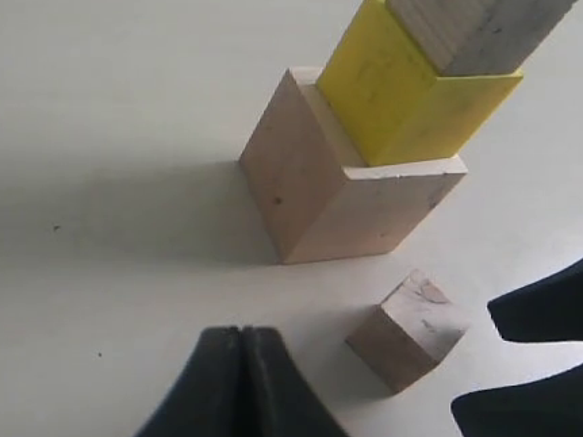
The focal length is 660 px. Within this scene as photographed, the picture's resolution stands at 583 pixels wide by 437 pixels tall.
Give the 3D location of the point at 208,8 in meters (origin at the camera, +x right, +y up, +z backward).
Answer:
(-0.062, 0.158, -0.494)

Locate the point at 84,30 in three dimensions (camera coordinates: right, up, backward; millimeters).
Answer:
(-135, 123, -423)

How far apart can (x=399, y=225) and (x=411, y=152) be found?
6.3 centimetres

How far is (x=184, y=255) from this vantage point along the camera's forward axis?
35.2 centimetres

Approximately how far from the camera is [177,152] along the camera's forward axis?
39.4 cm

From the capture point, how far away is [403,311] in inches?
13.44

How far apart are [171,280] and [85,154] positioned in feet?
0.29

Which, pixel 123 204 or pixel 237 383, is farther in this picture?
pixel 123 204

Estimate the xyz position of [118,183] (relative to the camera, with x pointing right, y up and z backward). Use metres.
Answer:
(-0.096, 0.019, -0.361)

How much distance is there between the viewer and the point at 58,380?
0.936 feet

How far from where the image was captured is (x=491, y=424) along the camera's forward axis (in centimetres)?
27.8

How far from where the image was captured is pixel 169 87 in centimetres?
42.4

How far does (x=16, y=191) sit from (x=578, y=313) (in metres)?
0.27

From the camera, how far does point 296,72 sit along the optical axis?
1.169ft

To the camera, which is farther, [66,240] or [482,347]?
[482,347]

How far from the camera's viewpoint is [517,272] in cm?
45.8

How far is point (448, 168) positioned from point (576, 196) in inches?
9.15

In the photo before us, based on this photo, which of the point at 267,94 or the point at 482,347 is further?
the point at 267,94

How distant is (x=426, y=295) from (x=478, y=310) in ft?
0.27

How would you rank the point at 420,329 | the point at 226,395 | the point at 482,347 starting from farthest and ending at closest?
the point at 482,347 > the point at 420,329 > the point at 226,395

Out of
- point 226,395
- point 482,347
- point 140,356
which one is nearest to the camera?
point 226,395

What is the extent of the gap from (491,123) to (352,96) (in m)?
0.26

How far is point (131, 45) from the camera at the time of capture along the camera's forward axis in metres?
0.43
